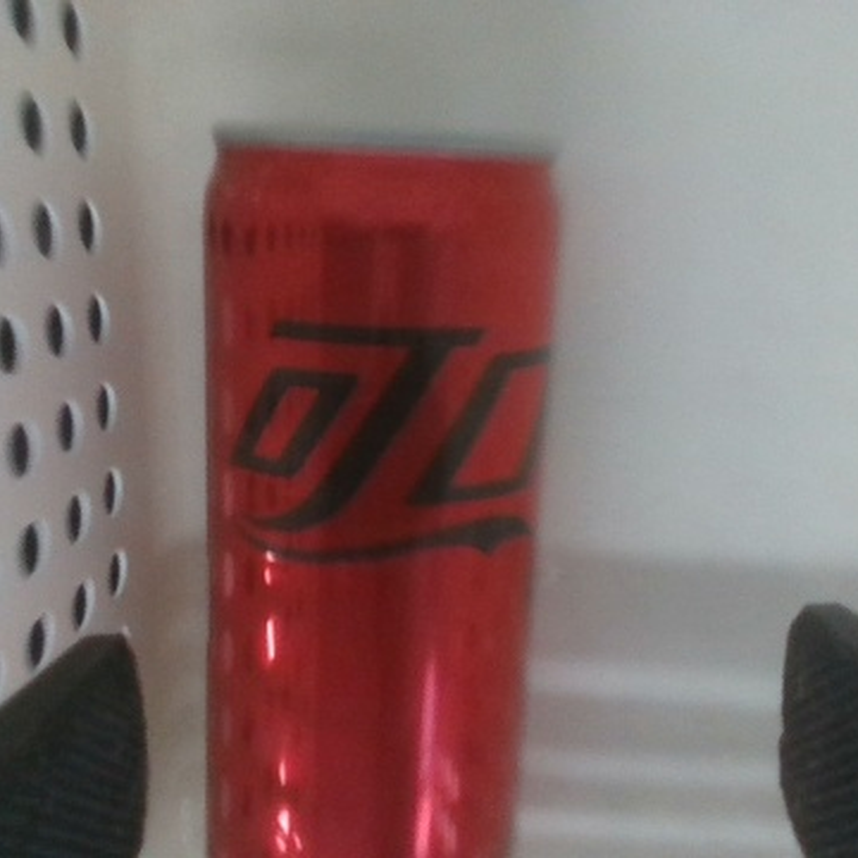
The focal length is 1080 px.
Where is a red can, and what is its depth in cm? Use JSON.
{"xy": [377, 237], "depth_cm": 15.5}
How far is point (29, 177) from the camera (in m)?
0.159
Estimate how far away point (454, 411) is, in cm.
16.3
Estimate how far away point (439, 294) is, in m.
0.159
